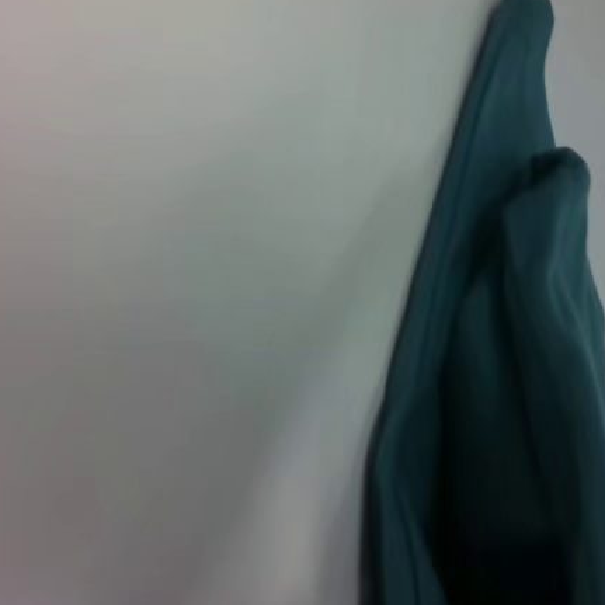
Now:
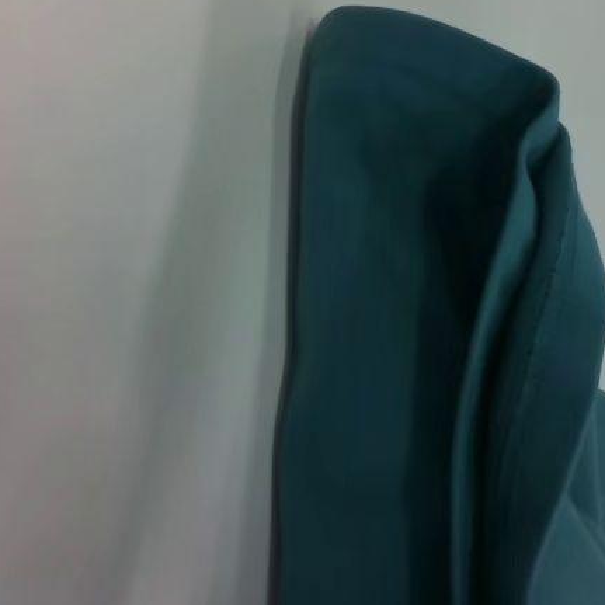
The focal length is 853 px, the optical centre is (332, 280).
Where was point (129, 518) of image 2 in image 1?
out of view
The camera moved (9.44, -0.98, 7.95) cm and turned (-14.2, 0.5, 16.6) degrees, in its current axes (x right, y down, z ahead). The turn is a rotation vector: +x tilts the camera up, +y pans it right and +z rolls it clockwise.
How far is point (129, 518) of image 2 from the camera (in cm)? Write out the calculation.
Same point in image 1: out of view, so can't triangulate
Depth by eye ≈ 16.9 cm
